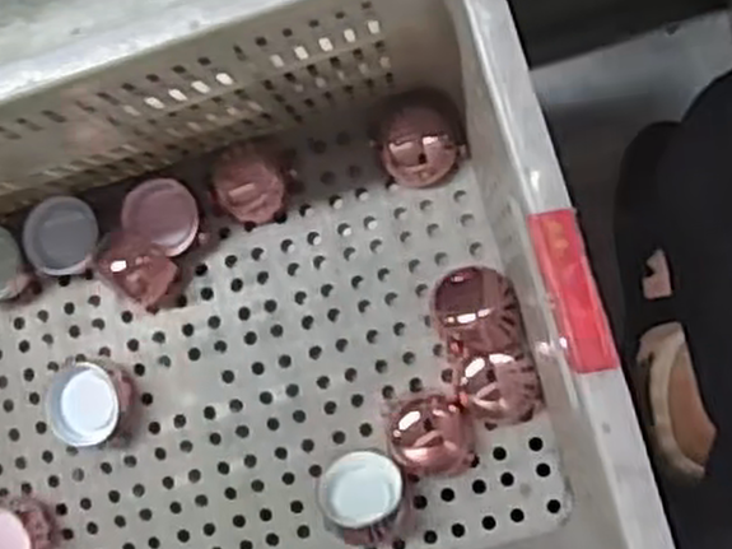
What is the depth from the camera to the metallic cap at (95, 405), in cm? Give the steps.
Edge pixels: (45, 405), (136, 405)
Actual span across the line of sight ≈ 6.7 cm
Span in the image = 136 − 45 = 91 px
Focal length ≈ 1000 px
Depth = focal length × actual span / span in the image = 1000 × 6.7 / 91 = 73.6 cm
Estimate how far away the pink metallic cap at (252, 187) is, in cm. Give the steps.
Edge pixels: (210, 186), (295, 186)
Actual span across the line of sight ≈ 6.4 cm
Span in the image = 295 − 210 = 85 px
Depth = focal length × actual span / span in the image = 1000 × 6.4 / 85 = 75.3 cm
